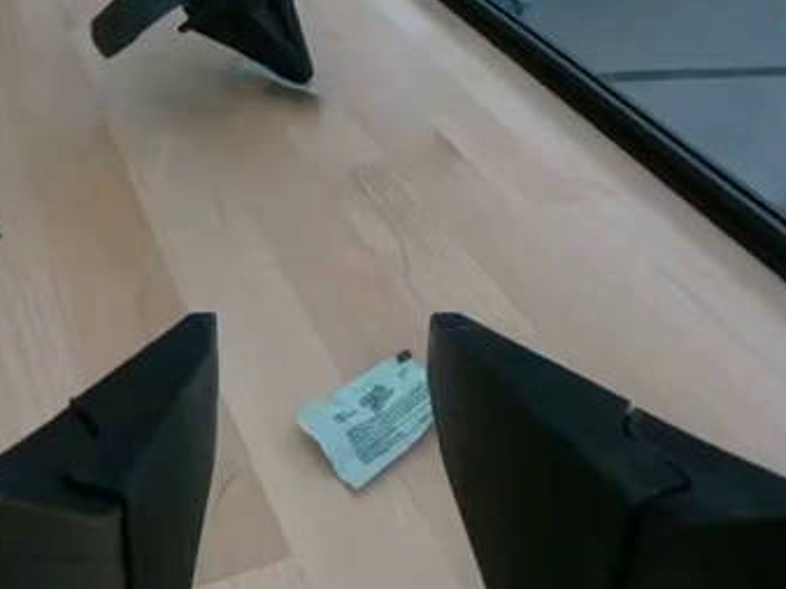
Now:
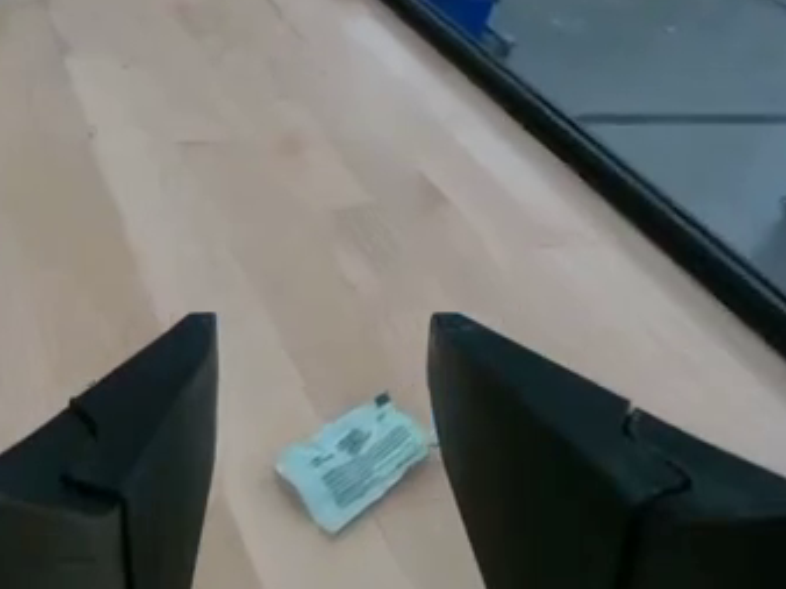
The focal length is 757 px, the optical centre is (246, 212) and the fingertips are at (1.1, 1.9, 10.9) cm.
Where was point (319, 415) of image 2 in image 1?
[341, 372]
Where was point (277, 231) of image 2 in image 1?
[292, 193]
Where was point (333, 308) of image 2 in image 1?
[351, 267]
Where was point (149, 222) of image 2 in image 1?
[163, 188]
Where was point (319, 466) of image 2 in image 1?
[343, 422]
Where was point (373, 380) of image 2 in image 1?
[393, 337]
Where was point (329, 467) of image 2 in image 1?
[352, 424]
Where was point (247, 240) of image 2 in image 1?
[261, 203]
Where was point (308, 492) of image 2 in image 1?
[331, 448]
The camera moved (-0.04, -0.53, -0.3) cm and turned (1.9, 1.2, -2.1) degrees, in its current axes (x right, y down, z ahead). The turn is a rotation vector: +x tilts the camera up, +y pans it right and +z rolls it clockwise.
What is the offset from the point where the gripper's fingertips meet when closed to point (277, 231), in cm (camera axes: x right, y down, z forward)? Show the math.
In image 1: (292, 193)
Lens distortion: small
Corrected for the turn = (292, 193) rotated by (-1.9, -1.2, 2.1) degrees = (276, 220)
Disparity in y = 220 − 231 = -11 px
Pixels from centre = 220 − 212 = 8 px
Depth = (focal length × move down − pixels from centre × move ahead) / disparity = (757 × (-0.53) − 8 × (-0.3)) / (-11) = (-401.21 − (-2.4)) / (-11) = -398.81 / (-11) = 36.3 cm
Right of the camera = (x − centre x) × depth / focal length = (277 − 246) × 36.3 / 757 = 1.5 cm
Down from the camera = (y − centre y) × depth / focal length = (231 − 212) × 36.3 / 757 = 0.9 cm
Offset = (right, down, depth) − fingertips = (1.5, 0.9, 36.3) − (1.1, 1.9, 10.9) = (0.4, -1.0, 25.4) cm
Would the fingertips close on that exact spot? no
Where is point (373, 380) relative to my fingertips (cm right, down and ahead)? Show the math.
In image 1: (393, 337)
Lens distortion: small, but there's too little parallax to triangulate reliably
Depth by eye ≈ 30.3 cm
Right of the camera = (x − centre x) × depth / focal length = (373 − 246) × 30.3 / 757 = 5.1 cm
Down from the camera = (y − centre y) × depth / focal length = (380 − 212) × 30.3 / 757 = 6.7 cm
Offset = (right, down, depth) − fingertips = (5.1, 6.7, 30.3) − (1.1, 1.9, 10.9) = (4.0, 4.8, 19.4) cm
Would the fingertips close on that exact spot? no
